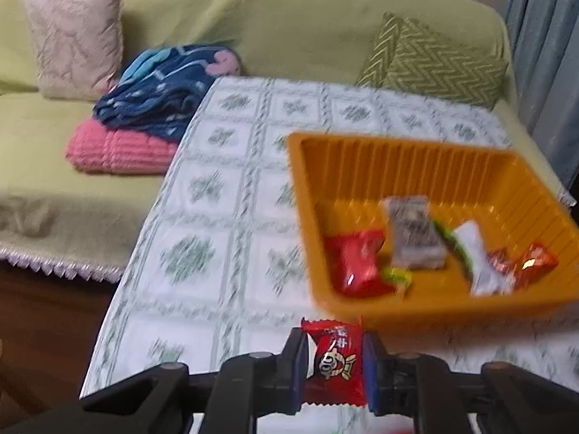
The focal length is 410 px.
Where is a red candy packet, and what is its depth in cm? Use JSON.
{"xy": [334, 363], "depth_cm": 14.2}
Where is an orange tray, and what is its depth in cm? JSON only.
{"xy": [326, 156], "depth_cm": 39.2}
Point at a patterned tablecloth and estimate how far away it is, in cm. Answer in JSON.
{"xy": [217, 232], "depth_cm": 35.6}
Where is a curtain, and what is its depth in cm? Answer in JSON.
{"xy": [577, 4], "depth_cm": 88.8}
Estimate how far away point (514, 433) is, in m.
0.066
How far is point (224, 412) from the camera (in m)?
0.073
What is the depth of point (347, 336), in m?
0.145
